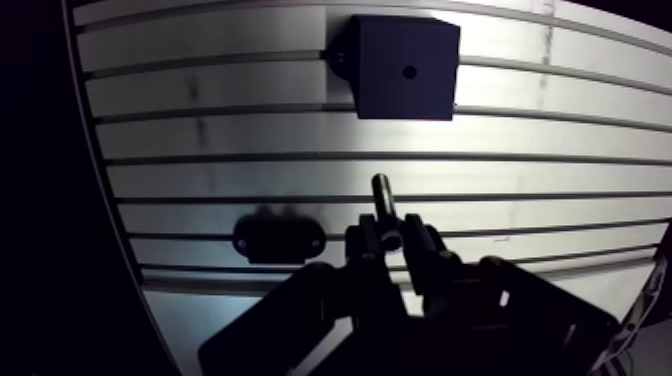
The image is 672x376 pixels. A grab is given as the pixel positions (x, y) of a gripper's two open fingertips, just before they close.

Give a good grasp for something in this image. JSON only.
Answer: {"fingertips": [[344, 44], [452, 17]]}

